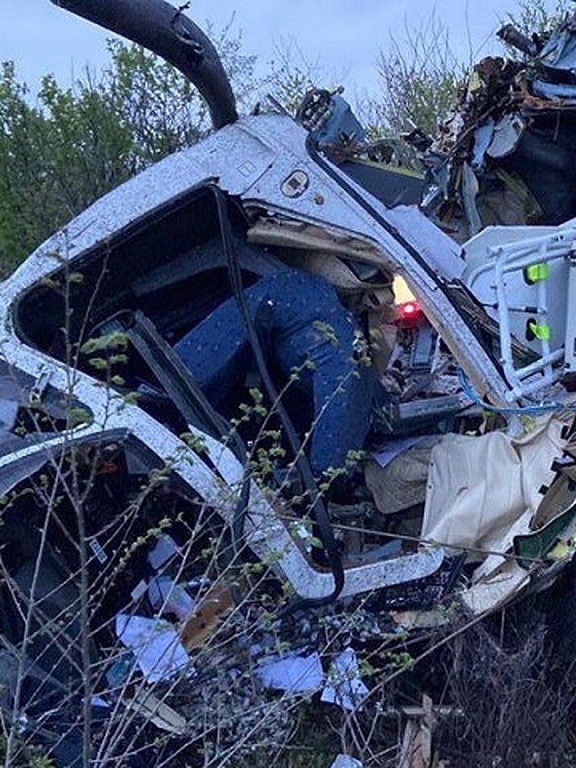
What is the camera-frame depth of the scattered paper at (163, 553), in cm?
404.7
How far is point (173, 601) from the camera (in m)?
3.930
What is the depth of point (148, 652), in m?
3.570
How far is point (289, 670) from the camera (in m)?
3.748
